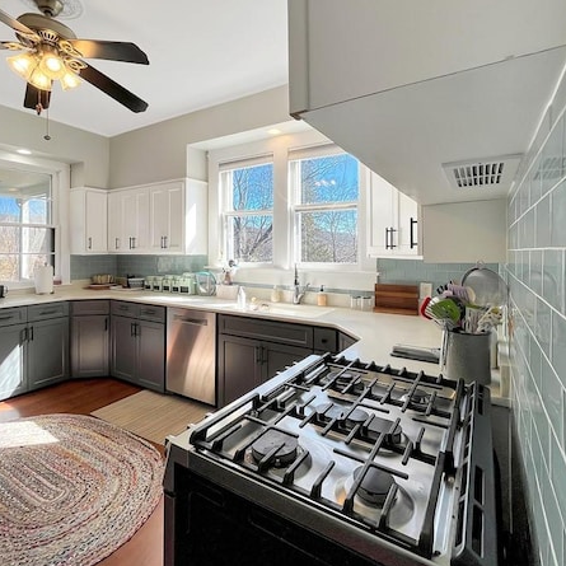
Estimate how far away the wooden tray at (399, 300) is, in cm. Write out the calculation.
Edges: (373, 297), (419, 300)
Actual size ≈ 35.6 cm
Apparent size = sqrt((419 - 373)^2 + (300 - 297)^2) = 46 px
Focal length ≈ 340 px
Depth = focal length * actual size / apparent size = 340 * 35.6 / 46 = 263.1 cm
